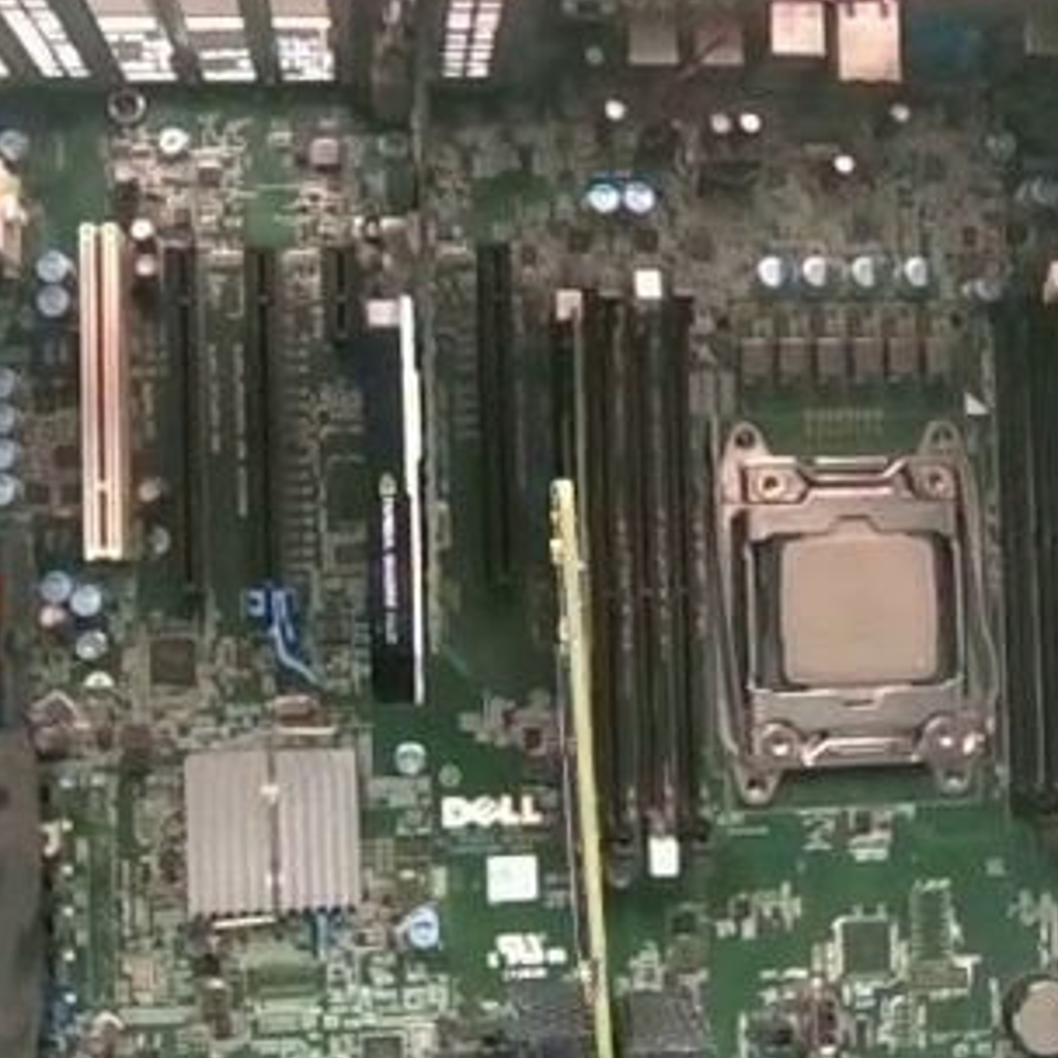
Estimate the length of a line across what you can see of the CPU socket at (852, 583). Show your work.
Actual span ≈ 8.3 cm
Opposite edges: (845, 458), (864, 763)
Apparent span = √((864 − 845)² + (763 − 458)²) = 306 px
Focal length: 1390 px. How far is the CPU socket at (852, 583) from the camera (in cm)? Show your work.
Depth = focal length × actual span ÷ apparent span = 1390 × 8.3 ÷ 306 = 37.7 cm
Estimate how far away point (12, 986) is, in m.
0.307
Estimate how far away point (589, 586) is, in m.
0.370
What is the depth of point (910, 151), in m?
0.386
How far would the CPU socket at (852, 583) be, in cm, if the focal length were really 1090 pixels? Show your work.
Depth = focal length × actual span ÷ apparent span = 1090 × 8.3 ÷ 306 = 29.6 cm
